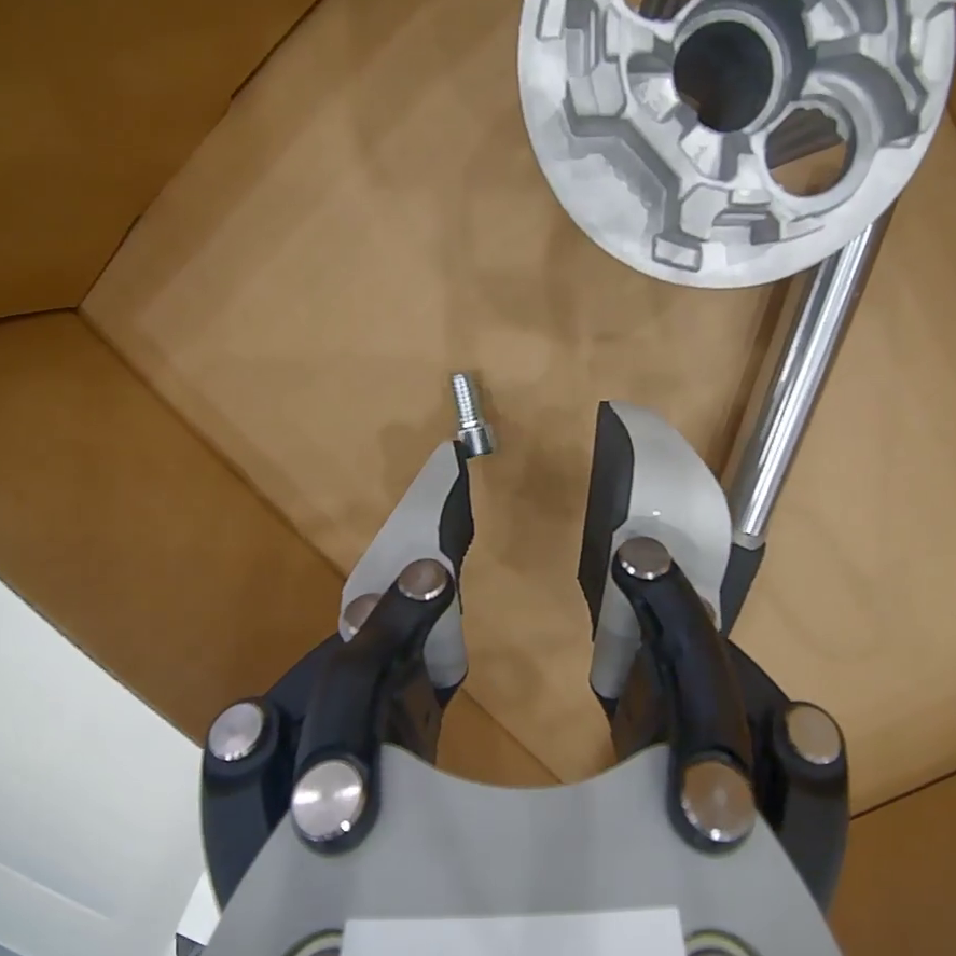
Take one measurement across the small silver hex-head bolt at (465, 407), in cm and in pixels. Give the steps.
Actual size ~ 2.3 cm
Endpoints: (457, 374), (478, 457)
Apparent size = sqrt((478 - 457)**2 + (457 - 374)**2) = 86 px
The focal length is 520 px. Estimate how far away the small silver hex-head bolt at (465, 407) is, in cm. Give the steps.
Distance from the camera = focal length * actual size / apparent size = 520 * 2.3 / 86 = 13.9 cm
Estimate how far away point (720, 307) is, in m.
0.134
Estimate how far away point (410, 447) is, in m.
0.153
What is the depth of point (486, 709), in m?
0.182
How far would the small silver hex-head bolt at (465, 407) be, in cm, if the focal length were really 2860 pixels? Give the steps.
Distance from the camera = focal length * actual size / apparent size = 2860 * 2.3 / 86 = 76.5 cm
